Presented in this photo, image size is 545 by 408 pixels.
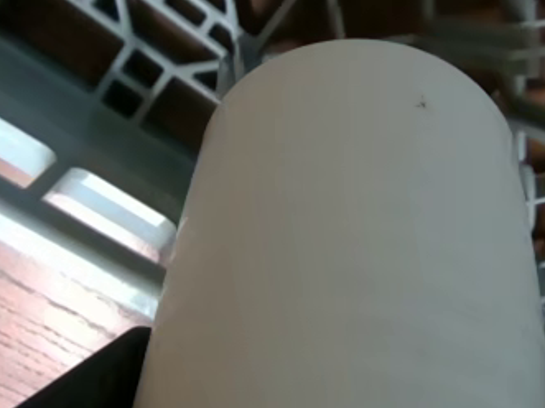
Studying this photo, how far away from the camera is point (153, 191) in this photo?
0.571ft

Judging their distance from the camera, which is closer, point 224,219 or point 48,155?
point 224,219

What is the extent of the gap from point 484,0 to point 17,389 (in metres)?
0.265

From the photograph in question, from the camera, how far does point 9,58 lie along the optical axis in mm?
179

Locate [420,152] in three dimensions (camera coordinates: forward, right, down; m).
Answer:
(0.083, 0.024, -0.008)

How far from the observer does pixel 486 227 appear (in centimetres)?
8.1

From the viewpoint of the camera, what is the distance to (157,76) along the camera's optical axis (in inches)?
7.91

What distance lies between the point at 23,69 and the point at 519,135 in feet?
0.616

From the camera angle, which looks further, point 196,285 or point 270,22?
point 270,22

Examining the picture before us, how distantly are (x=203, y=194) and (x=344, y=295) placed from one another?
0.113 ft

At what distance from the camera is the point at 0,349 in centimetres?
25.3

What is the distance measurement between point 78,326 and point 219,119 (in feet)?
0.587

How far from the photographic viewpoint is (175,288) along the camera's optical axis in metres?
0.086

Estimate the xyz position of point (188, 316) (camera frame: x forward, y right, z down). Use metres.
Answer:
(0.079, -0.012, 0.016)

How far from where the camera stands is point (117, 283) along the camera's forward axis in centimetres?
13.3

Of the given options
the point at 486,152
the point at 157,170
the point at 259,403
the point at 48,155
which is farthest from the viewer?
the point at 157,170

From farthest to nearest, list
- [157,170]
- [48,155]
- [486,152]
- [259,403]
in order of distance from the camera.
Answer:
[157,170] > [48,155] > [486,152] > [259,403]

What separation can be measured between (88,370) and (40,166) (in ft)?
0.297

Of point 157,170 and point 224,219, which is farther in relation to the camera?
point 157,170

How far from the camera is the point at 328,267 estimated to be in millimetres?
73

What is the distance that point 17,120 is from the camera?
0.155 m

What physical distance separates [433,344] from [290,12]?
15.7 centimetres

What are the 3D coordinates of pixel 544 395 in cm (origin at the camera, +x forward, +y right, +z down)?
(7.5, 4.0, 2.8)
